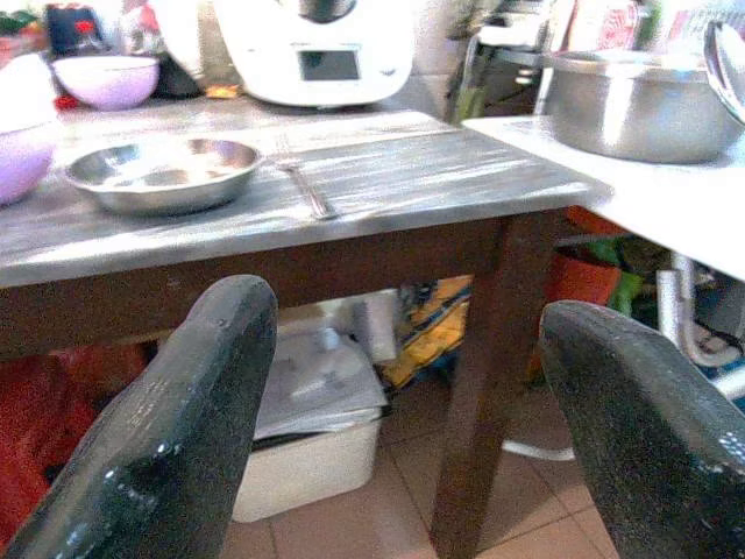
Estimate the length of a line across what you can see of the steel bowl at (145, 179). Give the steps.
Real span ~ 13.2 cm
Edges: (76, 186), (254, 169)
Apparent span = sqrt((254 - 76)**2 + (186 - 169)**2) = 179 px
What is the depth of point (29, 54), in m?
0.707
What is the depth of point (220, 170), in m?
0.449
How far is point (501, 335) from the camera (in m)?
0.557
